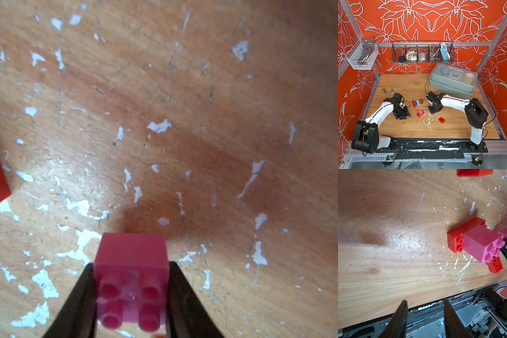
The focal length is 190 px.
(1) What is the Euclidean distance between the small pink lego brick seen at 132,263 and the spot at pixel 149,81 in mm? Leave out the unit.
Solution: 75
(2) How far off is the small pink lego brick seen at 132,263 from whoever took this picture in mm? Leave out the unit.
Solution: 74
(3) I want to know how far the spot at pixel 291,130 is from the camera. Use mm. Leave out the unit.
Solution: 105
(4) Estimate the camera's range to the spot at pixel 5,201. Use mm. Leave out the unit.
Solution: 97
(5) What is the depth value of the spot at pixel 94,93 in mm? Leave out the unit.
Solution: 87
